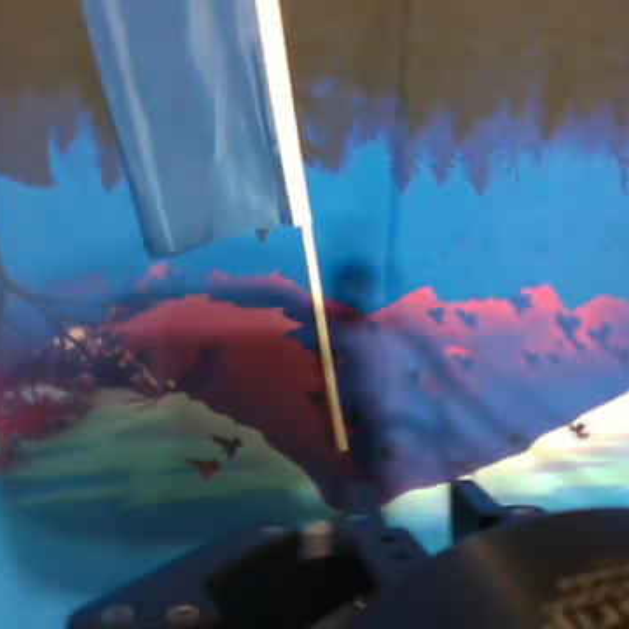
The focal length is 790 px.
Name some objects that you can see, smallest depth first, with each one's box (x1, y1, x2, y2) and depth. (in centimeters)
1. blue-gray plastic flag: [80, 0, 302, 257], 43.4 cm
2. thin wooden stick: [255, 0, 349, 451], 44.2 cm

